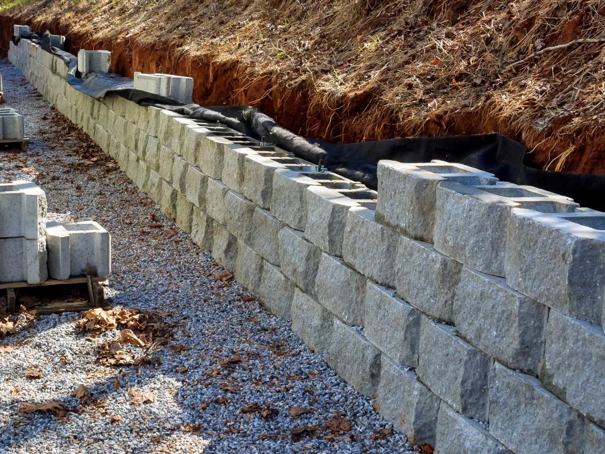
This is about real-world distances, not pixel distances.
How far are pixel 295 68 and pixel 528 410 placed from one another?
6.67 metres

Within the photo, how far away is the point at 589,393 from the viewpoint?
300 cm

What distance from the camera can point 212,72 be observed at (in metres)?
11.2

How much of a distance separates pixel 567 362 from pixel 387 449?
5.10 feet

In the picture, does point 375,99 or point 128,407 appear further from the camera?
point 375,99

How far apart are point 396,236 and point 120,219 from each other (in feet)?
19.6

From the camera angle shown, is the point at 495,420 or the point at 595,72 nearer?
the point at 495,420

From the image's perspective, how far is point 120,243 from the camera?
858cm

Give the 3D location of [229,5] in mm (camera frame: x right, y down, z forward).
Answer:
(-1438, -4340, 13867)

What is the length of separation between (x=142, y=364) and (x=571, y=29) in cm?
479

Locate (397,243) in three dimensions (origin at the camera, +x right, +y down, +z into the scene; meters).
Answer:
(0.60, 0.10, 4.43)

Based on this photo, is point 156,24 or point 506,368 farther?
point 156,24

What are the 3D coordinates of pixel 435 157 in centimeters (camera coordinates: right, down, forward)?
(113, -58, 598)

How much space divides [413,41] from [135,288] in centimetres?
418

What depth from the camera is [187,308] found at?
6.64m

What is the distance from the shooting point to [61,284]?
261 inches

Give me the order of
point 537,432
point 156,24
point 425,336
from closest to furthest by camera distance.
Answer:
1. point 537,432
2. point 425,336
3. point 156,24

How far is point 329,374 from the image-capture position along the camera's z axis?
17.3 feet

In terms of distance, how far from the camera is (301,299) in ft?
19.0

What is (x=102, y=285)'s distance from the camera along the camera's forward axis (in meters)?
6.88

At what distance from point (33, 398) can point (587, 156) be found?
4.33 m

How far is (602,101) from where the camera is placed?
17.9 feet

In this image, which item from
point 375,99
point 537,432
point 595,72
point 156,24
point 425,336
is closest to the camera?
point 537,432
